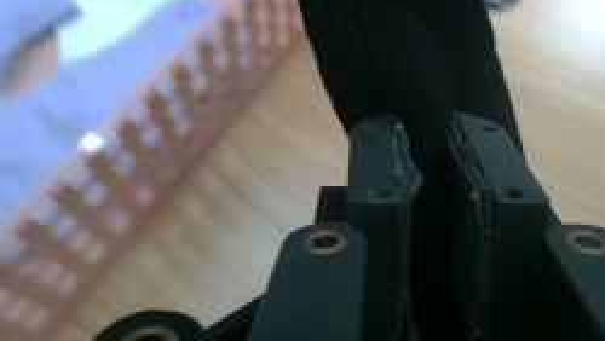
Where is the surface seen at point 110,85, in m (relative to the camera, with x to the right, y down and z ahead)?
(-0.098, -0.044, 0.285)

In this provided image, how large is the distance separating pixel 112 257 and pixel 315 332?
21.1 centimetres

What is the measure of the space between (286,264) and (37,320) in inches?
7.56

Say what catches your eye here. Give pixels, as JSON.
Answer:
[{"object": "black sock", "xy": [398, 20]}]

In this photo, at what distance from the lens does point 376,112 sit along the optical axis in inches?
4.61

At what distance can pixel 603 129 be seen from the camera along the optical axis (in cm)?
26.8

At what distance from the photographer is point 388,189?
80mm

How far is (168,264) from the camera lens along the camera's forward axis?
25.3 cm

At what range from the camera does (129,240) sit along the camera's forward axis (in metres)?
0.255

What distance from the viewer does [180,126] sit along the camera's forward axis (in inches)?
9.37

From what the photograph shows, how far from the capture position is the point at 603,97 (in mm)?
277

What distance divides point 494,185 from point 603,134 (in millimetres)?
234

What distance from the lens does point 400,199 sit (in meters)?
0.078

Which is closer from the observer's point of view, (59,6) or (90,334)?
(90,334)

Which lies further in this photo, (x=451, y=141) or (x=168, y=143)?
(x=168, y=143)

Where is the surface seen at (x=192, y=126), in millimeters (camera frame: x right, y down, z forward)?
(-48, -20, 245)

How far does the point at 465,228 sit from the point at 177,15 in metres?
0.258
